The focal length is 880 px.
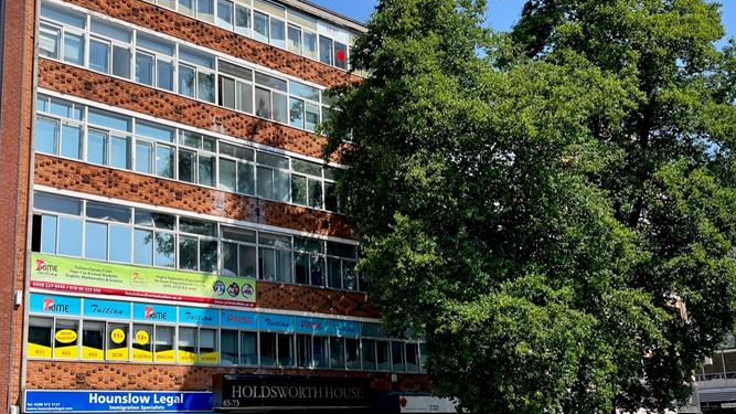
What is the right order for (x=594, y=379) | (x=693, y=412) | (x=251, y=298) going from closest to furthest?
(x=594, y=379), (x=251, y=298), (x=693, y=412)

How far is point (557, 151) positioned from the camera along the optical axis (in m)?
22.6

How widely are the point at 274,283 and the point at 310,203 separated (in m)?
3.32

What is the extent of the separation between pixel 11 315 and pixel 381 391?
12.8 m

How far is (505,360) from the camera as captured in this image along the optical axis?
21373 millimetres

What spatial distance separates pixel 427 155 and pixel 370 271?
341 centimetres

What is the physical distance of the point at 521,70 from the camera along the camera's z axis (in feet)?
78.1

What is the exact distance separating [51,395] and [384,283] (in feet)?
28.3

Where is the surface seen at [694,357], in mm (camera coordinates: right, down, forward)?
(9990, 4590, 26649)

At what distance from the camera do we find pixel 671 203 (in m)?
25.8

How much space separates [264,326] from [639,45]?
14287 mm

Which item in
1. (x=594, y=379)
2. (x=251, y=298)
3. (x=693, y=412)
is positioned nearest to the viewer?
(x=594, y=379)

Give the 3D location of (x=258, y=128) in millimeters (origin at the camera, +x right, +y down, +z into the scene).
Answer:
(-3525, -2529, 28540)

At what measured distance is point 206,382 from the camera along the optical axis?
25.1m

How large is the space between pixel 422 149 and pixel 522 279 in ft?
14.2

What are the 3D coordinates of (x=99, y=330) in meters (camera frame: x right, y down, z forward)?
(-7.03, 3.24, 23.21)

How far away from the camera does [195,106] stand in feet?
88.2

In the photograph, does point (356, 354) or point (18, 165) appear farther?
point (356, 354)

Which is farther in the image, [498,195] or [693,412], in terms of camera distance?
[693,412]

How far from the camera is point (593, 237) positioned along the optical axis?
23.2 meters

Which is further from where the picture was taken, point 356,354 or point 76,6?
point 356,354

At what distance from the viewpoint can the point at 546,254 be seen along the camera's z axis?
2320cm

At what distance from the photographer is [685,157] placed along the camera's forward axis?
88.1 ft
